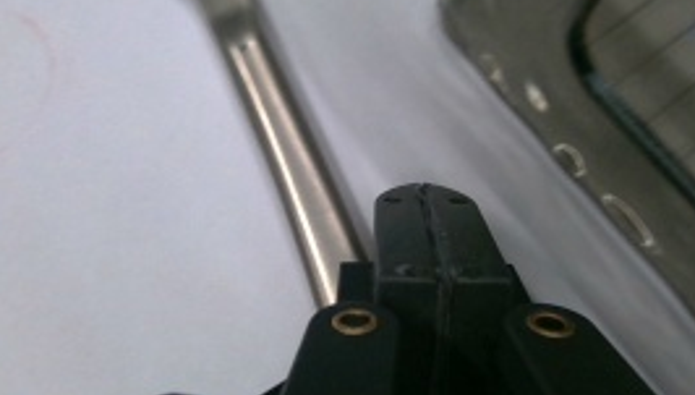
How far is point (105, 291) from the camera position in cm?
11.4

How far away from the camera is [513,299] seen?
7.5 centimetres

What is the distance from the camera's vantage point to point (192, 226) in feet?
0.38

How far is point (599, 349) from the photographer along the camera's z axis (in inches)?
2.53

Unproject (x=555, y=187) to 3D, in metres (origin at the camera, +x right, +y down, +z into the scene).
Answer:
(0.042, -0.002, 0.113)

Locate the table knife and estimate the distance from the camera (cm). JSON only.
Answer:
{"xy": [259, 95], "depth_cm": 12.2}

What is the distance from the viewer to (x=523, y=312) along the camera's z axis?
2.81 inches

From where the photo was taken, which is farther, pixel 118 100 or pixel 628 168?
pixel 118 100

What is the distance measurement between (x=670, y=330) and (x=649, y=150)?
0.04m

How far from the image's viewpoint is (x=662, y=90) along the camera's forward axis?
7.4 centimetres

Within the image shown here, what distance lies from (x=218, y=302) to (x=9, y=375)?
0.04m

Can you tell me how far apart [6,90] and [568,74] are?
0.388ft

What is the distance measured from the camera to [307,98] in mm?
122

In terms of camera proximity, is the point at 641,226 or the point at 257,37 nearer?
the point at 641,226

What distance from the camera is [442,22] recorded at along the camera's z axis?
0.401 ft

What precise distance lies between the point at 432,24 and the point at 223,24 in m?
0.05

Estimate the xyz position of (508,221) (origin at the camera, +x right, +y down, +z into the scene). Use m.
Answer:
(0.032, 0.005, 0.112)

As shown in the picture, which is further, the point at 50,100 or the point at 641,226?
the point at 50,100
